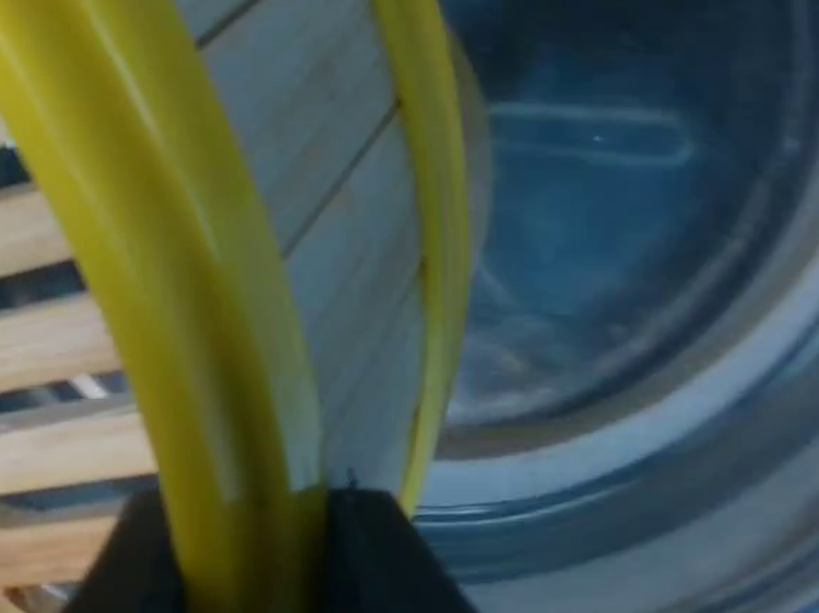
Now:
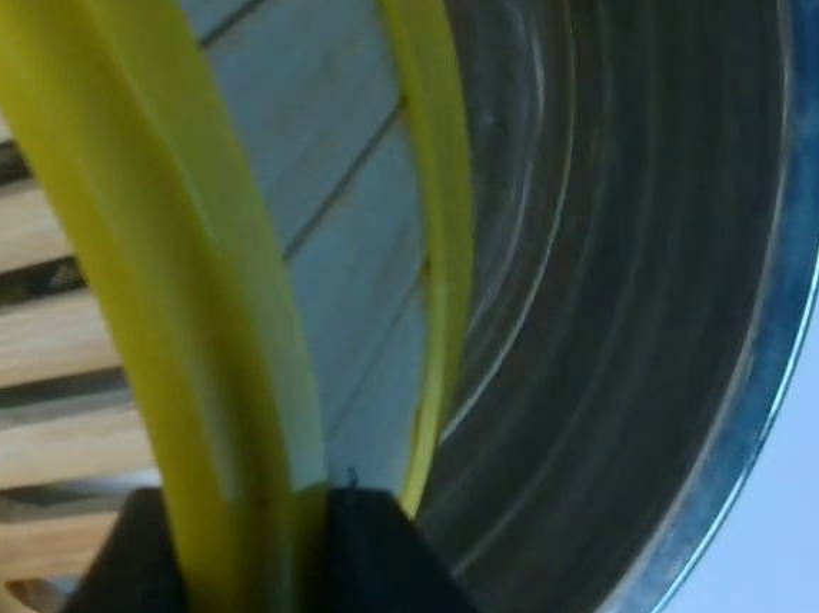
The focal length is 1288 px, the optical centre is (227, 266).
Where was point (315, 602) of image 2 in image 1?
on the gripper
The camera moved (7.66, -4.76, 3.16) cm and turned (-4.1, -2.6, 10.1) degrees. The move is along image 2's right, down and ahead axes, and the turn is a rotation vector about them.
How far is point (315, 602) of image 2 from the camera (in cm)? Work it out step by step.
Same point in image 1: it moves with the camera, so can't triangulate
Depth by eye: about 10.4 cm
